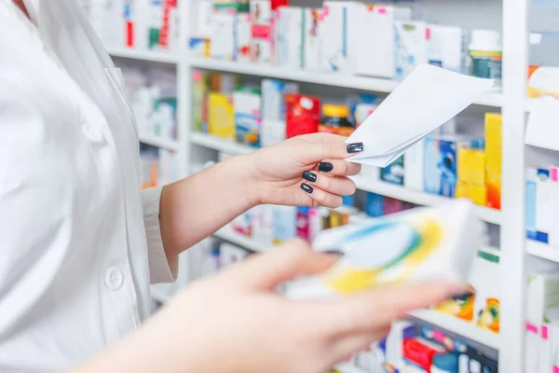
0.1 feet: is the white cardboard box @ <375, 38> wider than that?
Yes.
Width across the blue box @ <444, 162>, please. Give it in feet.
0.2
How far apart, point to point, are the white cardboard box @ <375, 38> and the pharmacy shelf @ <316, 77> in feet?
0.5
Of the blue box @ <444, 162> and the medicine box @ <493, 158>, name the bigger one.
medicine box
How long is the white cardboard box @ <375, 38> in reality in feet?
0.4
